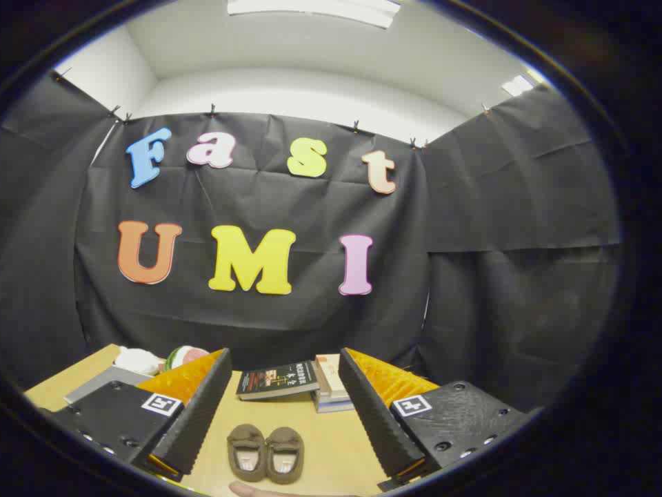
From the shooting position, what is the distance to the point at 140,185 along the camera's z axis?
28.81 inches

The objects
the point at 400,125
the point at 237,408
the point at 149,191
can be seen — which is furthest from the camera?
the point at 400,125

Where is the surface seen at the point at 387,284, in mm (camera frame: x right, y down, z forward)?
(279, 197, 1040)

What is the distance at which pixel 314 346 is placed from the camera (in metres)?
0.900

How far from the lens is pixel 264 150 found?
944mm

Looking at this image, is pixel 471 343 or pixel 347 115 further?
pixel 347 115

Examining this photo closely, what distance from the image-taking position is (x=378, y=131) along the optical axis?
1162mm

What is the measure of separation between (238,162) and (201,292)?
69.4cm

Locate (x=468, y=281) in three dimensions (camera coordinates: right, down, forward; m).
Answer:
(0.651, 0.166, 0.879)

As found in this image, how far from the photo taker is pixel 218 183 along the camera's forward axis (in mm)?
856

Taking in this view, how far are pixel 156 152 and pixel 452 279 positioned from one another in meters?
1.647

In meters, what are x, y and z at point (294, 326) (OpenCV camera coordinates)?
(-0.147, 0.381, 0.881)

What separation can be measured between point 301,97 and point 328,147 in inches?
19.27

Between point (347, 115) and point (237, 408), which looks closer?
point (237, 408)

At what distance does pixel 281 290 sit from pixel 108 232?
920 mm

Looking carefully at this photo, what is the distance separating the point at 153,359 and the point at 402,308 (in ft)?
3.649

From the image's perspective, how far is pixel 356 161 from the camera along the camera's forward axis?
107.8 cm

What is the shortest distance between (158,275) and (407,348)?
1.284 meters

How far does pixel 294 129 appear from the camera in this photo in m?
1.009

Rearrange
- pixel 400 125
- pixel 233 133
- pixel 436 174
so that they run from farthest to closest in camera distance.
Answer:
pixel 400 125
pixel 436 174
pixel 233 133

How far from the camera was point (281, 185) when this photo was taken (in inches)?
37.29

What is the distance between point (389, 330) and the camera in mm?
1009

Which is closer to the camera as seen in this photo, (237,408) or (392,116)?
(237,408)
